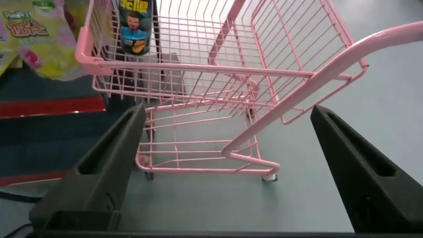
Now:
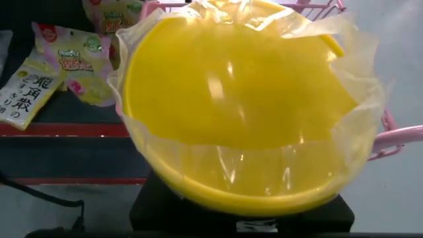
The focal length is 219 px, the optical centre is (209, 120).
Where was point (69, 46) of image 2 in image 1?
[17, 7]
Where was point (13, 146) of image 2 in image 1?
out of view
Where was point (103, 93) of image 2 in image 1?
[64, 64]
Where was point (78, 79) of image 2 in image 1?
[33, 48]
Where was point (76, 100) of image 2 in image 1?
[35, 75]
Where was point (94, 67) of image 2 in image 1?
[49, 30]
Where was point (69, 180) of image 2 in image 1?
[41, 175]
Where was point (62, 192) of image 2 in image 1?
[34, 190]
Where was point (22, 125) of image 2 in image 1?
out of view
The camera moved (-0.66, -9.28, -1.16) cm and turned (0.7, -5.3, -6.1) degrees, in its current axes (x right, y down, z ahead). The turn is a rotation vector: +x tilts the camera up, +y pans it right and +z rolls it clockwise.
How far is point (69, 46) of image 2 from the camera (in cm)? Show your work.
In image 1: (17, 7)
Lens distortion: small
Without the rotation = (17, 7) rotated by (-0.7, 5.3, 6.1) degrees = (63, 1)
Disparity in y = 1 - 46 = -45 px
Pixels from centre = 1 - 120 = -119 px
Depth = (focal length * move down - pixels from centre * move ahead) / disparity = (219 * (-9.28) - (-119) * (-1.16)) / (-45) = (-2032.32 - 138.04) / (-45) = -2170.36 / (-45) = 48.2 cm
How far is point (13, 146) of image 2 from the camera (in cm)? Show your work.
In image 1: out of view, so can't triangulate
Depth: about 90.9 cm
